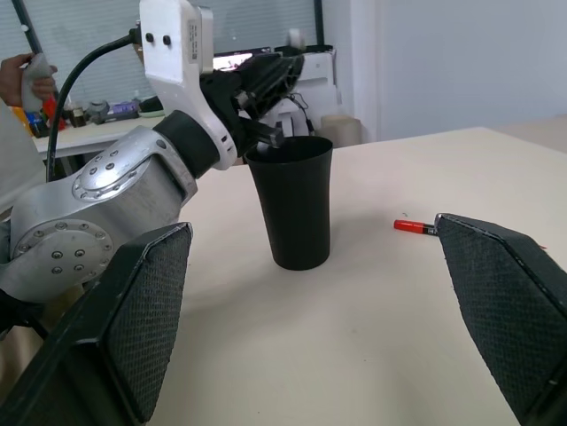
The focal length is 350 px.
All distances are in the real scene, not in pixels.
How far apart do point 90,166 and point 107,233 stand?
0.150 ft

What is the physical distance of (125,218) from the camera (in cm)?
20.8

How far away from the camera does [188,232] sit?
0.337 feet

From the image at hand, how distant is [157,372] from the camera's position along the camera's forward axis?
0.239 ft

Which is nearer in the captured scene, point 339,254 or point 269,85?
point 269,85

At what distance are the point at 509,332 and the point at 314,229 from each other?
26.1 centimetres

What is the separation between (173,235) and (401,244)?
1.054ft

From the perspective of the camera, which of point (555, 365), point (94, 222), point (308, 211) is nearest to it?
point (555, 365)

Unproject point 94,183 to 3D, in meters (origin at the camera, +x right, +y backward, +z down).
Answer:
(-0.110, -0.206, -0.017)

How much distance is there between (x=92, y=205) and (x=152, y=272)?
14.8 centimetres

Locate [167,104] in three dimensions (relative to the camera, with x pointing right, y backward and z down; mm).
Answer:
(-78, -242, -75)

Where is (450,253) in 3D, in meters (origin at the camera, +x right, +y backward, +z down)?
(0.047, -0.095, 0.011)

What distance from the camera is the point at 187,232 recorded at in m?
0.10

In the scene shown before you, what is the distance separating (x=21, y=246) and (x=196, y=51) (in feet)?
0.50

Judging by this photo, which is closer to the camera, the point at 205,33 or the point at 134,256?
the point at 134,256

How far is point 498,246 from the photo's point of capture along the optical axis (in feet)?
0.24

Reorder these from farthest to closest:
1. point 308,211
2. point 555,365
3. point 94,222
point 308,211 > point 94,222 > point 555,365

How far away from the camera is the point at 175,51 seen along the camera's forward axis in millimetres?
208

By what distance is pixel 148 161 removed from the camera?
0.21 metres

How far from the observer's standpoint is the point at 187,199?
0.25m

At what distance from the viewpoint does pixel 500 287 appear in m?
0.07

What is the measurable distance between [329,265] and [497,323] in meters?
0.28

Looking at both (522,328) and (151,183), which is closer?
(522,328)
